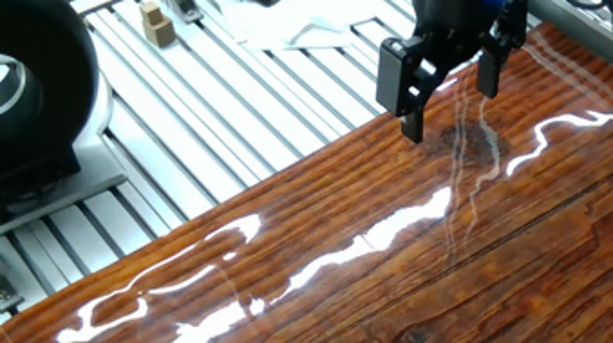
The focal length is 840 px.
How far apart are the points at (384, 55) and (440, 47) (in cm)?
4.6
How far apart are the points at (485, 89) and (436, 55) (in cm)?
10.7
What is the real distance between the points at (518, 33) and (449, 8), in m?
0.115
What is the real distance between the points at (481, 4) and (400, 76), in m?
0.082
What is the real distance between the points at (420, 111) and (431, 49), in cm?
5.7
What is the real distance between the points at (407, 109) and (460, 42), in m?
0.069
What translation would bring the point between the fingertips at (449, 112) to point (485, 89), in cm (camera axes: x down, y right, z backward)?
-2.4, 3.3, -1.4
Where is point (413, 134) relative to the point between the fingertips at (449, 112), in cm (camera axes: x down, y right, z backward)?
2.4, -3.2, 3.0
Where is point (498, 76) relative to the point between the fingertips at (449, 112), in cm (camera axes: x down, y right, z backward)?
-3.1, 4.3, 0.5
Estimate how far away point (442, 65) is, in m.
0.666
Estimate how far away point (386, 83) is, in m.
0.672
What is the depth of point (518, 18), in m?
0.704
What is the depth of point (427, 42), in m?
0.648
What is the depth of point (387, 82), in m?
0.672
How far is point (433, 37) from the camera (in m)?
0.646
